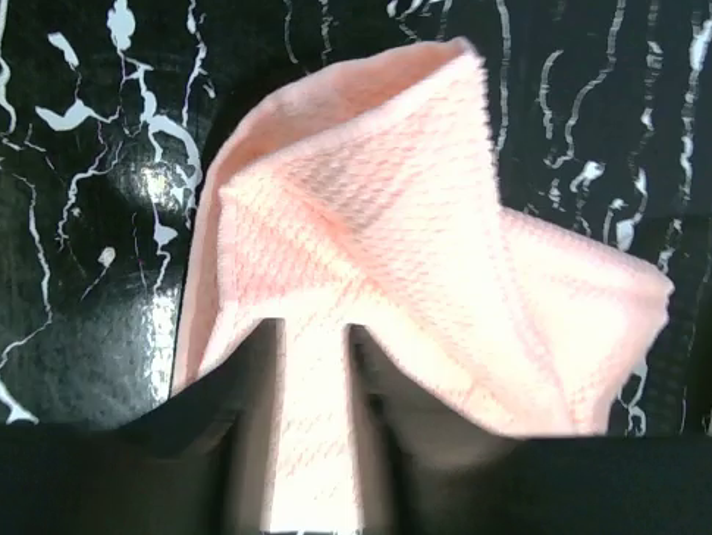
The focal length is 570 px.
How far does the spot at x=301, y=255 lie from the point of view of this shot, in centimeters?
The distance from the camera to the spot at x=301, y=255 is 22 centimeters.
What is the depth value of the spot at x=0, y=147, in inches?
The range from the camera to the spot at x=0, y=147 is 7 inches.
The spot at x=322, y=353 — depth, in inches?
From where the picture was taken, the spot at x=322, y=353 is about 9 inches away.
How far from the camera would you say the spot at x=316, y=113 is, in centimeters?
From the lens, the spot at x=316, y=113 is about 18 centimeters away.
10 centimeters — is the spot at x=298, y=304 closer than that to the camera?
No.
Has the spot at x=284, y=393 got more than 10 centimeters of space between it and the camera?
Yes.
